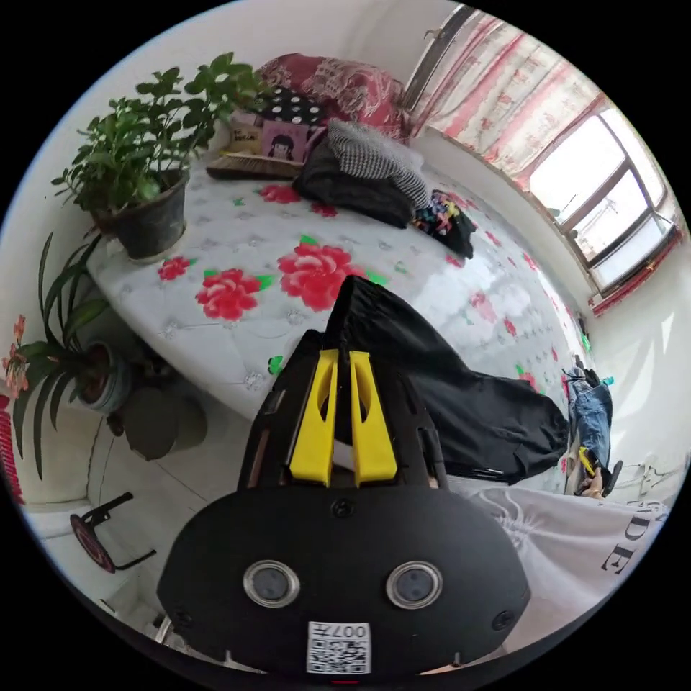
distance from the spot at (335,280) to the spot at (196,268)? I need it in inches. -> 13.2 in
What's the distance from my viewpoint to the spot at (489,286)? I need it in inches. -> 28.0 in
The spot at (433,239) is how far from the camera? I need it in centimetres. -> 70.8 cm
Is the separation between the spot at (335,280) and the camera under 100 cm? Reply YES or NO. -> YES
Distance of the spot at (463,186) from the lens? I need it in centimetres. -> 129.5 cm
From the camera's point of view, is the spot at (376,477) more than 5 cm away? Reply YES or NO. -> YES
